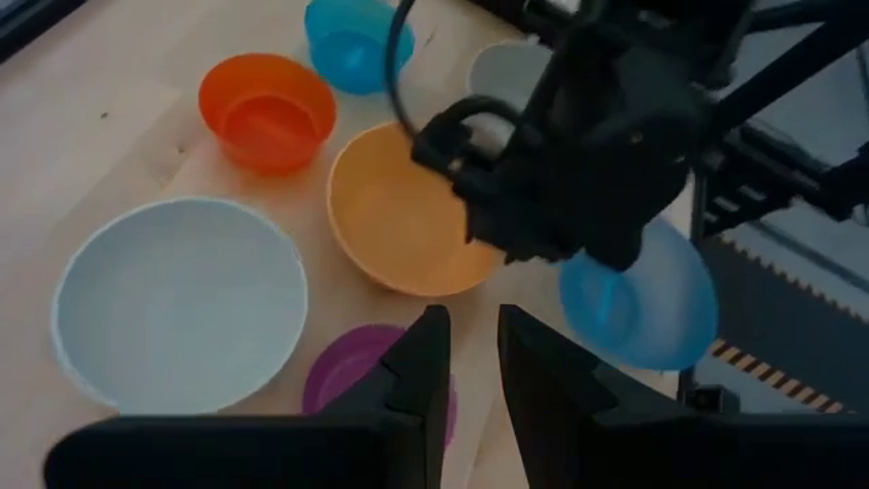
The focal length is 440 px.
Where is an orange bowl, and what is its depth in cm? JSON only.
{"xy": [406, 216], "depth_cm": 44.7}
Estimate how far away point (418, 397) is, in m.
0.062
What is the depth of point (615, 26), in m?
0.214
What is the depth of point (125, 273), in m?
0.304
